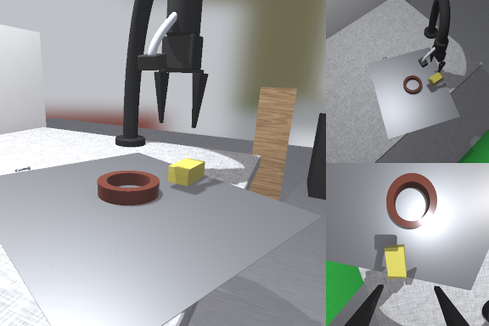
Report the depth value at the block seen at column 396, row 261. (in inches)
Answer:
7.2 inches, roughly.
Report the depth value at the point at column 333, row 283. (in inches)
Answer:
18.6 inches, roughly.
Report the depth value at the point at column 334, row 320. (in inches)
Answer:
47.1 inches, roughly.
